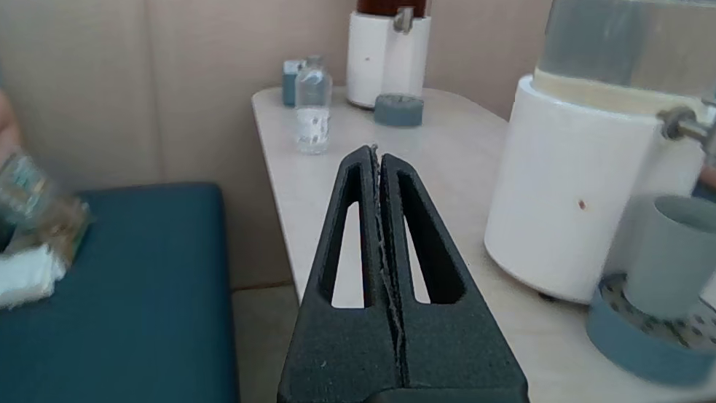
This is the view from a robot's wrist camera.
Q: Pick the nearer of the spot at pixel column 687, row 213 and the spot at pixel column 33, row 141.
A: the spot at pixel column 687, row 213
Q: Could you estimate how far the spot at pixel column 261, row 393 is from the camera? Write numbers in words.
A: one hundred twenty-eight centimetres
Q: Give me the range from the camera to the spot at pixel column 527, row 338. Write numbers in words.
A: fifty-three centimetres
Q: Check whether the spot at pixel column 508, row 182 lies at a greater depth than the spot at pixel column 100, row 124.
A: no
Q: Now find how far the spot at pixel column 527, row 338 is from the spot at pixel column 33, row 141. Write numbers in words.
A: one hundred thirty centimetres
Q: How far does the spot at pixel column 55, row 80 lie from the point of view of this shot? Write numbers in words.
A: one hundred sixteen centimetres
